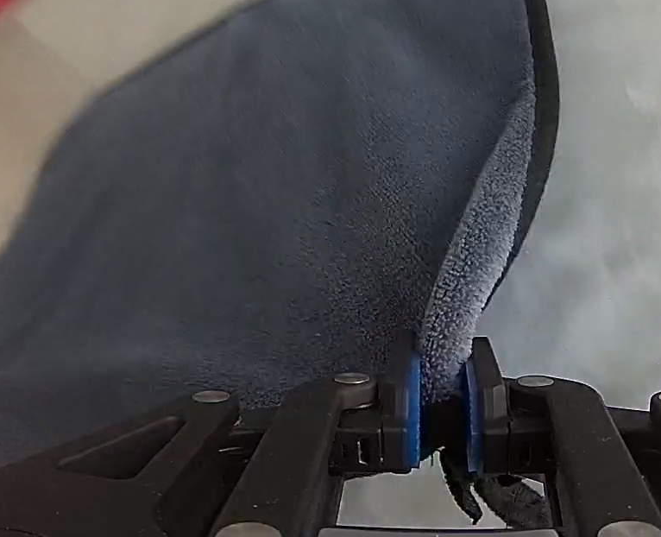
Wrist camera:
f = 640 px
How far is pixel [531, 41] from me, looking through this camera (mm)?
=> The depth is 227 millimeters.
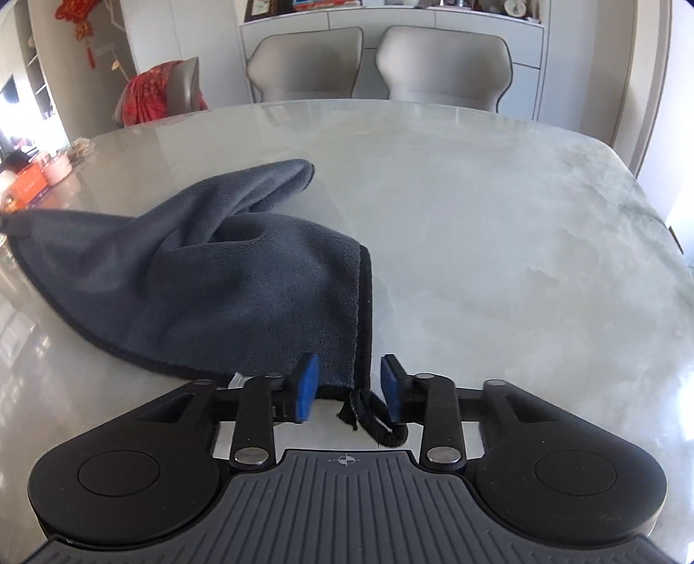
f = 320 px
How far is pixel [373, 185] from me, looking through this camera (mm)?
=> The depth is 334 millimeters.
